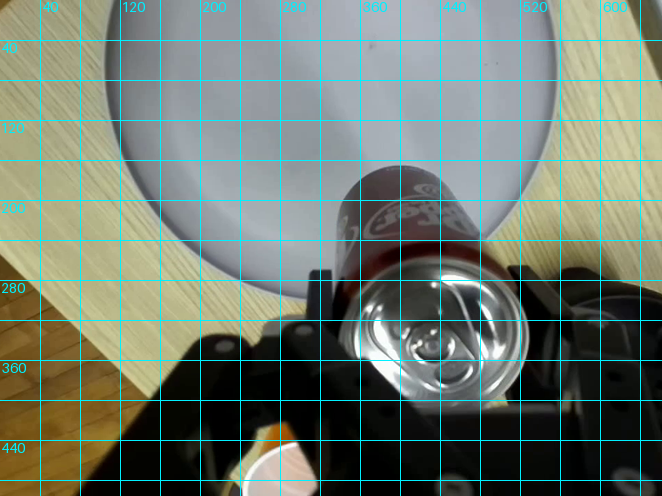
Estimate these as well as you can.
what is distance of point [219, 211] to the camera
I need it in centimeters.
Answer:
Roughly 34.1 cm.
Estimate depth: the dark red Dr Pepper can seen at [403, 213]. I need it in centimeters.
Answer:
Roughly 16.6 cm.
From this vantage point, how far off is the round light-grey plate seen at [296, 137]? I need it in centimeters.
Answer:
Roughly 31.9 cm.
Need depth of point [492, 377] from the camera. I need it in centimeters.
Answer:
Roughly 14.5 cm.
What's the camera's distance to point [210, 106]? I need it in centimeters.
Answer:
Roughly 31.2 cm.
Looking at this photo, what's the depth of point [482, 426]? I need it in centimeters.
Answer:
Roughly 9.5 cm.
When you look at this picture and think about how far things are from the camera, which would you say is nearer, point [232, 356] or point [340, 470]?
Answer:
Point [340, 470].
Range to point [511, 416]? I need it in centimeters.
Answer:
Roughly 9.8 cm.
